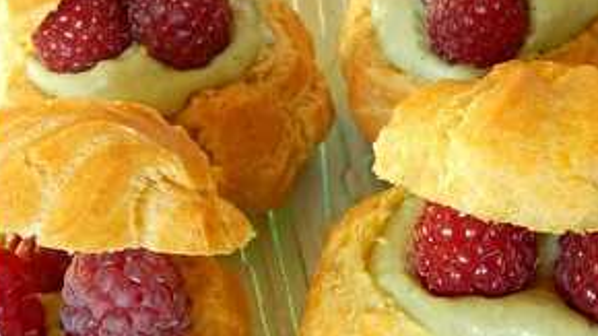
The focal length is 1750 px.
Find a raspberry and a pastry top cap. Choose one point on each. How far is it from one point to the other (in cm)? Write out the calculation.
Raspberry: at (124, 306), depth ~ 26.0 cm
Pastry top cap: at (563, 153), depth ~ 26.7 cm
Difference across the image ~ 6.9 cm
Depth difference = 26.7 - 26.0 = 0.7 cm
Straight-line distance = sqrt(difference across the image**2 + depth difference**2) = sqrt(6.9**2 + 0.7**2) = 6.9 cm
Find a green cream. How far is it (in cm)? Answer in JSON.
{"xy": [522, 310], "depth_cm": 27.9}
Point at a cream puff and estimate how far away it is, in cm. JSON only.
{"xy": [528, 306], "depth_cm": 28.0}
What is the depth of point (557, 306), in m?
0.281
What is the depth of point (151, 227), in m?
0.253
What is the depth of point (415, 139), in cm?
27.5
